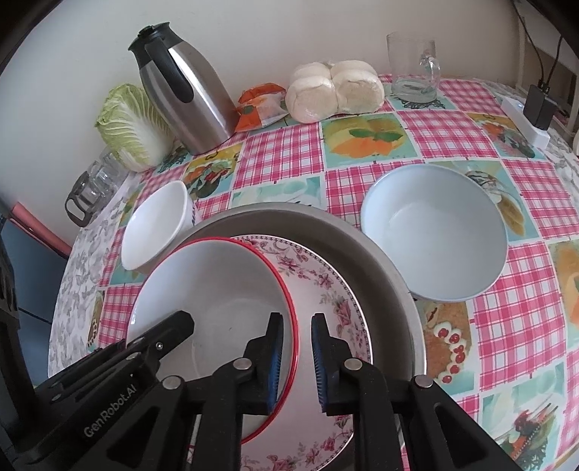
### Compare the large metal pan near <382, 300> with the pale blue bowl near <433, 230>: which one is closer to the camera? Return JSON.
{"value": "large metal pan"}

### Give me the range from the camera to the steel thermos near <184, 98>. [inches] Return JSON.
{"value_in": 10.5}

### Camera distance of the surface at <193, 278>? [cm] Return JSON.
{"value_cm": 14.3}

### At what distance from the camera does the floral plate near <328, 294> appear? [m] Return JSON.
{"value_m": 0.141}

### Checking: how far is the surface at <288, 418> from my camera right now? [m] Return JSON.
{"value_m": 0.114}

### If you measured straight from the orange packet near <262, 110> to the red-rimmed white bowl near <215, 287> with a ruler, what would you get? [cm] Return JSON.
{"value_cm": 30.6}

